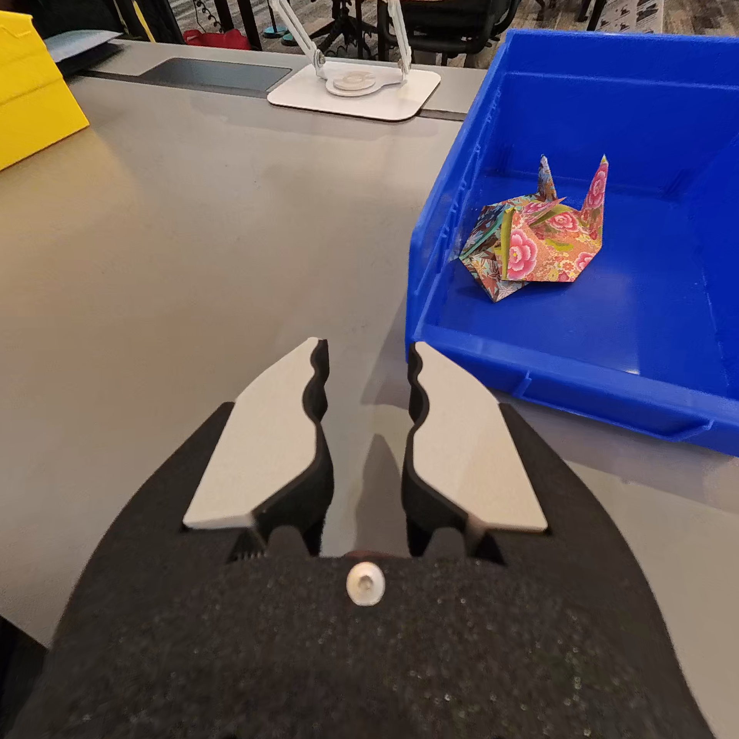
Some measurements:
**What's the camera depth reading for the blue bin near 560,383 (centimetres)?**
That's 15.3 cm.

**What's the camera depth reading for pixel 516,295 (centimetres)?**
That's 24.3 cm.

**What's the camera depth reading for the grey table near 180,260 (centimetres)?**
That's 28.5 cm.

